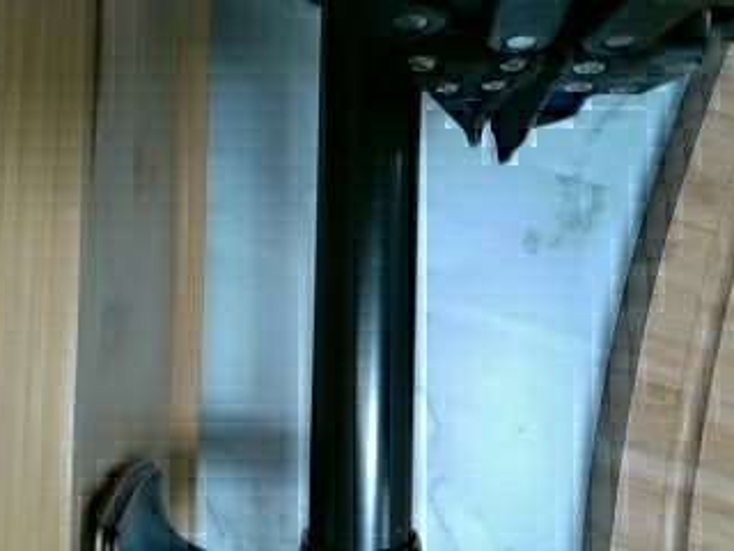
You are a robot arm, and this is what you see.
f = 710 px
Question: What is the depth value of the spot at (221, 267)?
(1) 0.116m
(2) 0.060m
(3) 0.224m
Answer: 3

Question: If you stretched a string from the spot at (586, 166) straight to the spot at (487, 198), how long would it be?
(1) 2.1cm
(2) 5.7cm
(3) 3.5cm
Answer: 3

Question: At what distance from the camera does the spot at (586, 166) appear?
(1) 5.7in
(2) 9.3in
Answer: 2

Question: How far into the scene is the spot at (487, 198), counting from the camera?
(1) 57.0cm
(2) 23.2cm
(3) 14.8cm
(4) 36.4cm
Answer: 2

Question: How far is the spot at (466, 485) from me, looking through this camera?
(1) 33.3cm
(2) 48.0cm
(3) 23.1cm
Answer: 3

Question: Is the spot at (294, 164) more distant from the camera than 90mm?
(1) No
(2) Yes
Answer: 2

